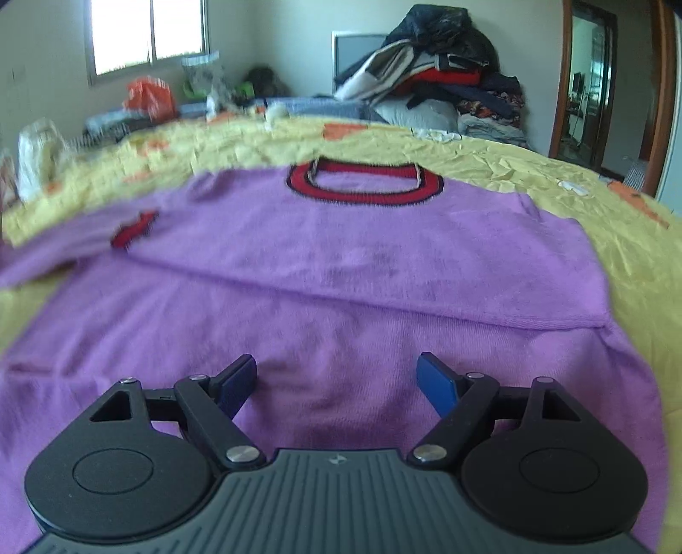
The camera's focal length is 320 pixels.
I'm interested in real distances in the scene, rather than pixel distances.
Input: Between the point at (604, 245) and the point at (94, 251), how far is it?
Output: About 51.8 centimeters.
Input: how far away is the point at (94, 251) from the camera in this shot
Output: About 25.1 centimeters.
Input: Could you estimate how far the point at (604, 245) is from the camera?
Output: About 24.1 centimeters.
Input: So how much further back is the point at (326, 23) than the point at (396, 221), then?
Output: About 175.5 centimeters.
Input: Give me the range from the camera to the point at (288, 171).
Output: About 37.4 centimeters.
